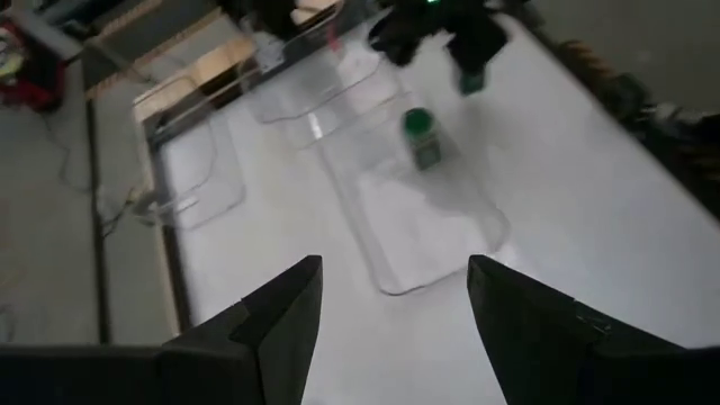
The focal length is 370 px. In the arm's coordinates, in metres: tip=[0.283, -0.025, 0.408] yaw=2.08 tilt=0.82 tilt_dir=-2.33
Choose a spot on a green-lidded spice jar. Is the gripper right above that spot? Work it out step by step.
Green-lidded spice jar: pixel (419, 119)
Where the gripper would land: (469, 345)
Gap right in the picture ≈ -0.027 m
Gap up in the picture ≈ 0.276 m
Picture right, in the arm's axes = (cos(yaw), sin(yaw)) = (cos(2.08), sin(2.08)) = (-0.487, 0.873)
Picture up, in the arm's axes = (-sin(yaw), cos(yaw)) = (-0.873, -0.487)
Move = gap right × picture right + gap up × picture up = -0.027 × (-0.487, 0.873) + 0.276 × (-0.873, -0.487) = (-0.228, -0.158) m
New position = tip + move = (0.283, -0.025) + (-0.228, -0.158) = (0.055, -0.183) m
Length of the move = √((-0.228)² + (-0.158)²) = 0.277 m
Lined up (within 0.02 m)? 0.277 ≥ 0.02, so no
